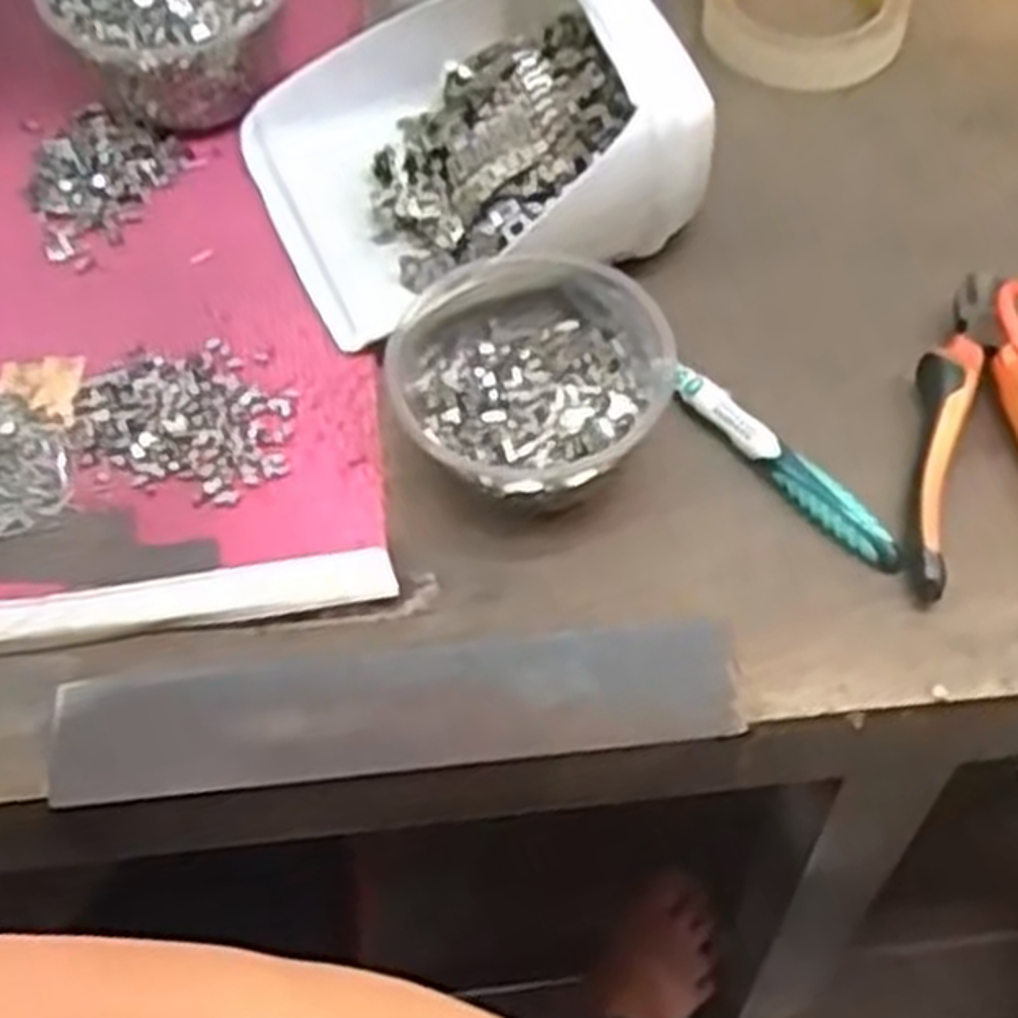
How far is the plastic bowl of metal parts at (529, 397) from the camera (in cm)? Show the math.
Opposite edges: (383, 383), (675, 383)
Physical size parallel to the image plane: about 11.5 cm
Size in the image = 675 - 383 = 292 px
Focal length: about 1310 px
Depth = focal length * physical size / size in the image = 1310 * 11.5 / 292 = 51.6 cm
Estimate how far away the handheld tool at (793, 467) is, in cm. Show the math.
Opposite edges: (675, 374), (900, 566)
Physical size parallel to the image plane: about 11.7 cm
Size in the image = sqrt((900 - 675)^2 + (566 - 374)^2) = 296 px
Depth = focal length * physical size / size in the image = 1310 * 11.7 / 296 = 51.8 cm
